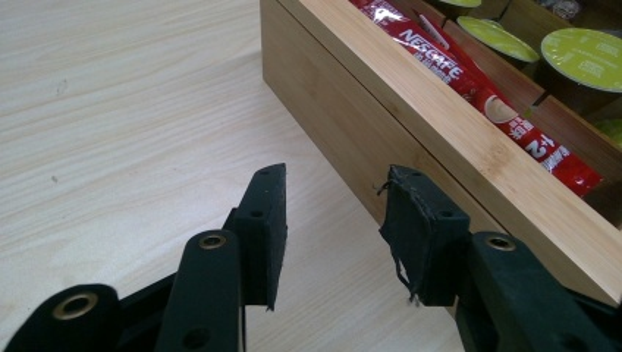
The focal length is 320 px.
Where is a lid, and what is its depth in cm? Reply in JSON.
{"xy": [489, 33], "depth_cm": 18.4}
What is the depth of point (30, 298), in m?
0.156
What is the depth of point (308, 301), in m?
0.167
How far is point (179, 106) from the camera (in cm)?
23.0
